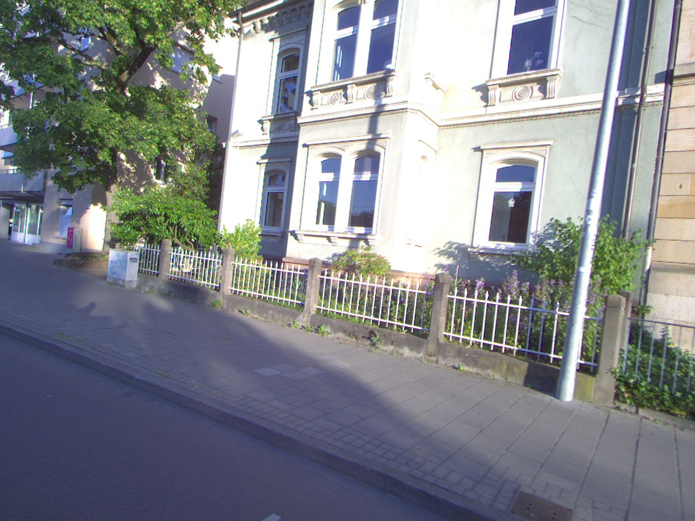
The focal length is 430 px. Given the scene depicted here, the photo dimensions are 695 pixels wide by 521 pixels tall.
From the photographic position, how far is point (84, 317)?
749 centimetres

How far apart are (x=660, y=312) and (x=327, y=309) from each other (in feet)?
20.1

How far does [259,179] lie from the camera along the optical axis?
582 inches

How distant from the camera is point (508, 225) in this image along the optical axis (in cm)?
1119

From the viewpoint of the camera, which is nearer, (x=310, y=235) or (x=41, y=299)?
(x=41, y=299)

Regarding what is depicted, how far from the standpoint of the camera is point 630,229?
8.23m

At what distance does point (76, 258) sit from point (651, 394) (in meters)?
17.3

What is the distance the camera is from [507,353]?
6446mm

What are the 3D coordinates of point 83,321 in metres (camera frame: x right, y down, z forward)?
(-4.42, 0.99, 7.08)

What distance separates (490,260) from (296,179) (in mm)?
5554

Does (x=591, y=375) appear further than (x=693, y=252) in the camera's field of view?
No

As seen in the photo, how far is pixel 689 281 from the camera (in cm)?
773

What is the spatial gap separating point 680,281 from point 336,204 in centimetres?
870

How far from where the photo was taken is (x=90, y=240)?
1911 centimetres

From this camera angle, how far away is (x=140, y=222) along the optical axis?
12.1m

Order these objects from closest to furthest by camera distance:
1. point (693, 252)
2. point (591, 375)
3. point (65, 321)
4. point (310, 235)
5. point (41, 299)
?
point (591, 375) < point (65, 321) < point (693, 252) < point (41, 299) < point (310, 235)

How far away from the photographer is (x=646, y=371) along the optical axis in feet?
17.7

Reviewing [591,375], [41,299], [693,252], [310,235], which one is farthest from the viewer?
[310,235]

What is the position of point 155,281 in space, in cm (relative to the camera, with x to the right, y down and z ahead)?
(-516, 54, 1142)

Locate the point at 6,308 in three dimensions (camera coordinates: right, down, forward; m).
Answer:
(-6.14, 0.83, 7.61)

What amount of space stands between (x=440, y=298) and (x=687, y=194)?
5244 mm

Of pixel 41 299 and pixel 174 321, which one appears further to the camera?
pixel 41 299

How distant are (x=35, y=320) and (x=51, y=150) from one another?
9544 millimetres
